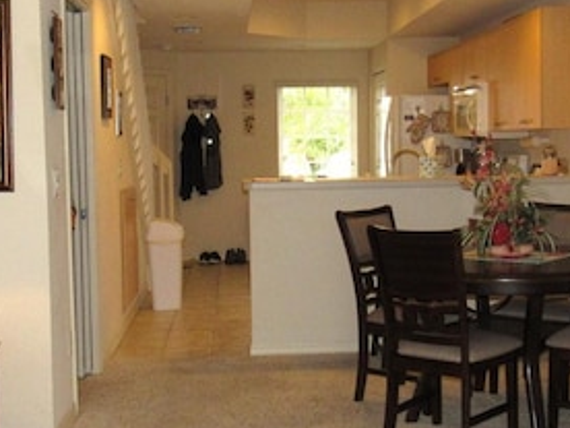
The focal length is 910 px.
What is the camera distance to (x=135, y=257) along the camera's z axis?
22.2ft

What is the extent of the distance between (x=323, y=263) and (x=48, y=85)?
6.94 ft

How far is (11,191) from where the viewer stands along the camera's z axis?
3.66 meters

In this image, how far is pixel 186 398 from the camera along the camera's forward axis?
4.45m

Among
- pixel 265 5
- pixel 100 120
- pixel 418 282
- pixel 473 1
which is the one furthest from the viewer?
pixel 265 5

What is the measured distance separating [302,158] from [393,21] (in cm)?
218

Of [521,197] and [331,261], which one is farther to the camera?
[331,261]

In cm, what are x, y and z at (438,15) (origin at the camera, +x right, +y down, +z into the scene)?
(117, -151, 692)

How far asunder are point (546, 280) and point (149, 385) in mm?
2165

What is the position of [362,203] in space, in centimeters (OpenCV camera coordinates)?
(46, -6, 539)

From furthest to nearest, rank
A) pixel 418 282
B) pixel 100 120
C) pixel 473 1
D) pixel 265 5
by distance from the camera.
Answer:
pixel 265 5 > pixel 473 1 > pixel 100 120 > pixel 418 282

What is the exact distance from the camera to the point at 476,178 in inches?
166

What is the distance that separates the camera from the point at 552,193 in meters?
5.26

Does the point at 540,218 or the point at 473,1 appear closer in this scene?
the point at 540,218

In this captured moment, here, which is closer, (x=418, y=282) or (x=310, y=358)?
(x=418, y=282)

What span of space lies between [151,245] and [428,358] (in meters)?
3.58

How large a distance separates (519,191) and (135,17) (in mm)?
3518

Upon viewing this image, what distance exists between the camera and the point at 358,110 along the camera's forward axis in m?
9.87

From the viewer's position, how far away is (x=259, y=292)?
5300 mm

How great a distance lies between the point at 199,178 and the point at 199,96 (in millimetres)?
922

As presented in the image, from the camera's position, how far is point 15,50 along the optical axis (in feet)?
11.9

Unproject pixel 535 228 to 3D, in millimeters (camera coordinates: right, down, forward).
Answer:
(1119, 64, 4055)

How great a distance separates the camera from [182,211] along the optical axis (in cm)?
966
